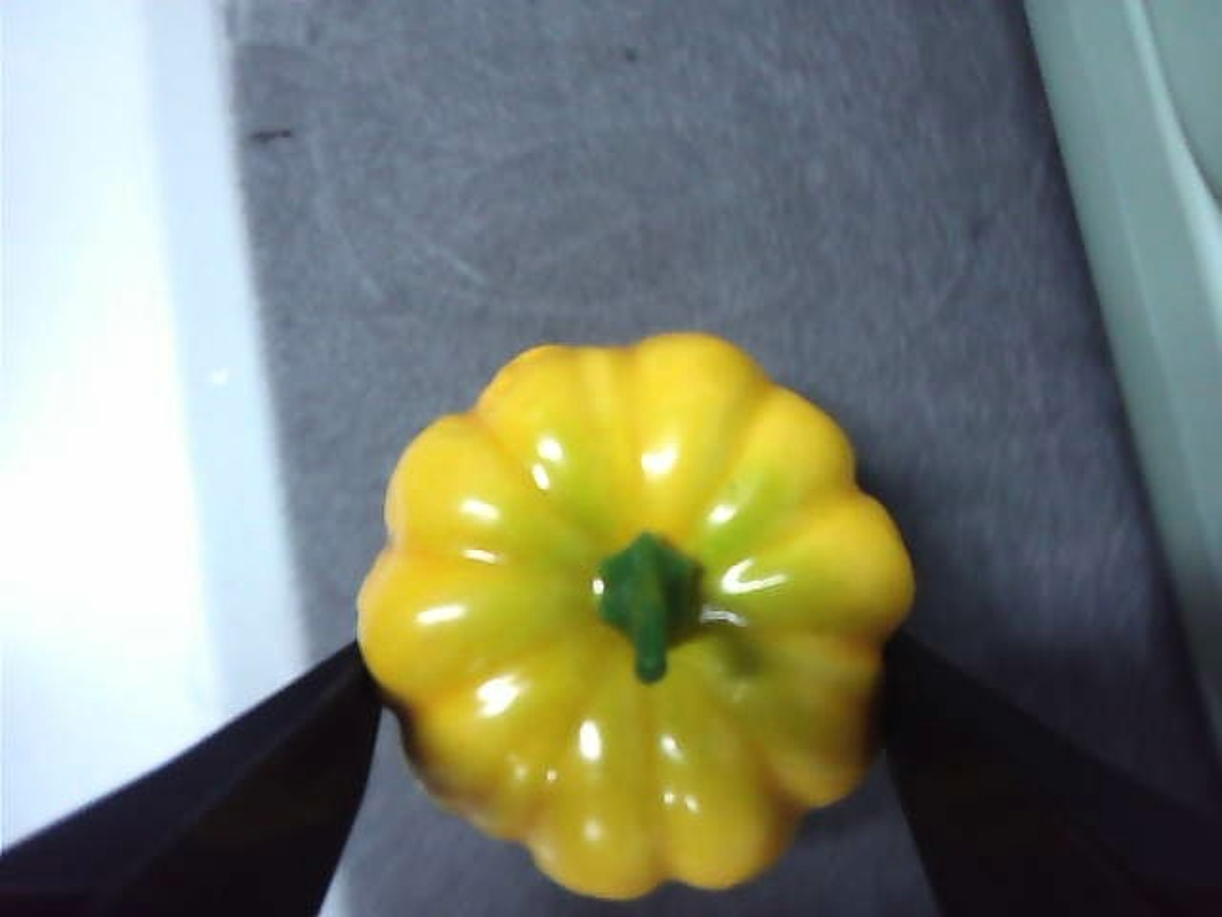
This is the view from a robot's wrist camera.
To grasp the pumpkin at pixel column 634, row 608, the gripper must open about 2.6 inches.
